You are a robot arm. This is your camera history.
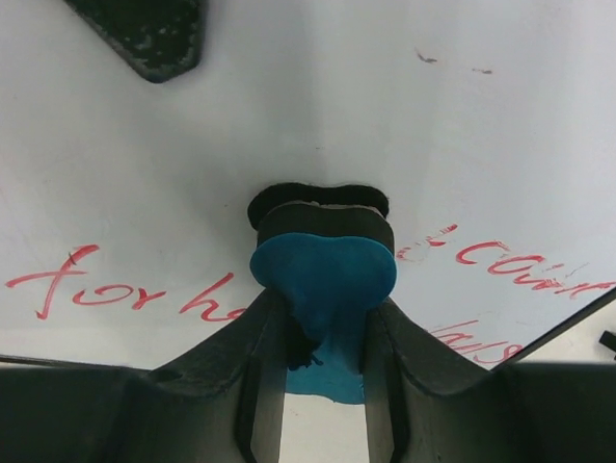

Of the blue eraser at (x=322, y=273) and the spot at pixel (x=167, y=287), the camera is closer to the blue eraser at (x=322, y=273).
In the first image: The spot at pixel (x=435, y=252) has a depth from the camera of 14.0 centimetres.
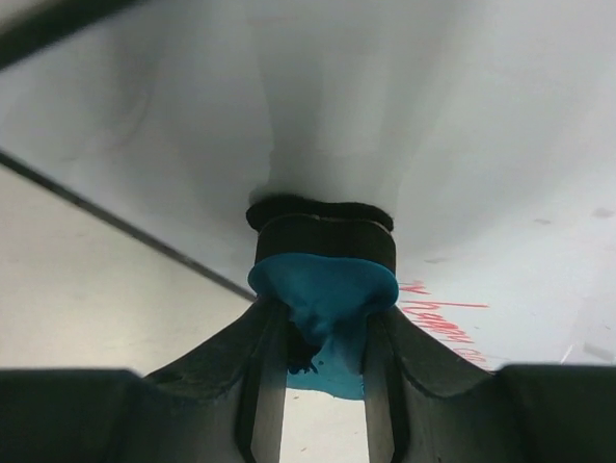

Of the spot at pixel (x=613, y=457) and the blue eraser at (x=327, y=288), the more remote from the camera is the blue eraser at (x=327, y=288).
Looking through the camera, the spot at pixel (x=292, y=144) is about 10.5 centimetres away.
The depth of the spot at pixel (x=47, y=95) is 10.6 centimetres.
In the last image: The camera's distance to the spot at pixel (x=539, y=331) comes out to 19.4 centimetres.
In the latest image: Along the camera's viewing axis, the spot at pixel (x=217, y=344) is 9.2 centimetres out.
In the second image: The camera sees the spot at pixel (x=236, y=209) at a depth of 13.3 centimetres.
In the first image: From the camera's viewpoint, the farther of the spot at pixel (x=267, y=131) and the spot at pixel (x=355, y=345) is the spot at pixel (x=355, y=345).
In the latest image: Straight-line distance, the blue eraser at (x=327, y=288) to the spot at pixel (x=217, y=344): 3.1 centimetres.
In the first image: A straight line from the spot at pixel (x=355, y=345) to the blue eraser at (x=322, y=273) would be 2.8 centimetres long.
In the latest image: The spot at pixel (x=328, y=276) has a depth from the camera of 10.8 centimetres.
